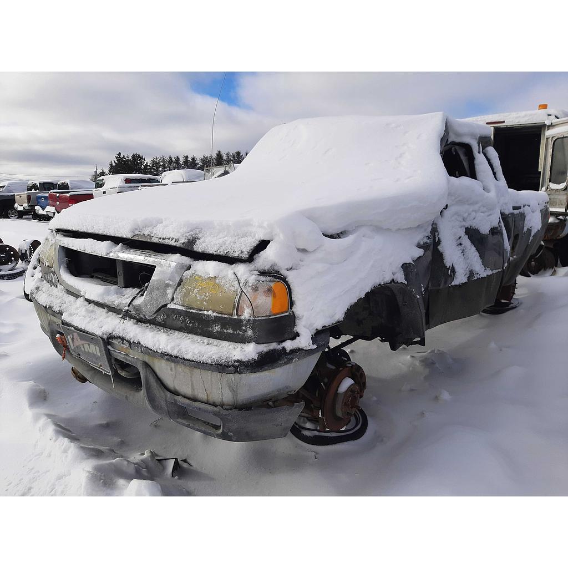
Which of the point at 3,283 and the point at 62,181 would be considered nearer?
the point at 3,283

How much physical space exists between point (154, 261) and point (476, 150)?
8.97 feet

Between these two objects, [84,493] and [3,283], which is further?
[3,283]

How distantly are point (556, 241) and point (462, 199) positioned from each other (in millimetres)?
4685

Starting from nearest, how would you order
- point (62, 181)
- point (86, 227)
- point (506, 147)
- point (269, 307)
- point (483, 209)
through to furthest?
point (269, 307) < point (86, 227) < point (483, 209) < point (506, 147) < point (62, 181)

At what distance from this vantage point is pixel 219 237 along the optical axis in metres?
1.67

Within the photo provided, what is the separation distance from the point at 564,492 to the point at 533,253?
315 cm

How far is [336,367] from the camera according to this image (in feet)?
7.08

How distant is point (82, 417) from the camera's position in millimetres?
2580

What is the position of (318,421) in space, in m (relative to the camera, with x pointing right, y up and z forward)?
(0.18, -0.71, 2.19)

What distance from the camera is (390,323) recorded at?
2.38 m

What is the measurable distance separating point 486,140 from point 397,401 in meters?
2.33

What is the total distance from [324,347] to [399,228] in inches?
30.6

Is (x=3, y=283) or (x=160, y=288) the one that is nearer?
(x=160, y=288)

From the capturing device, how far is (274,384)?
165cm

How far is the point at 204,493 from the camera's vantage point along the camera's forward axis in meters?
2.06

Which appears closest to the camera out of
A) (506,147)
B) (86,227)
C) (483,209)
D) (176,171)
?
(86,227)

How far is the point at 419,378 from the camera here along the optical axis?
3.12m

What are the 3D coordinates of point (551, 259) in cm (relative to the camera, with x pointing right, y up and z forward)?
(386, 35, 614)

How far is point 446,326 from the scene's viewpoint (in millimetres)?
4148

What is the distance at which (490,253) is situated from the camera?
300 centimetres

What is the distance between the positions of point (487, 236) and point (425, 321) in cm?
88

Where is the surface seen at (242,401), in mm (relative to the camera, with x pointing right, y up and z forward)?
(-159, -448, 1615)
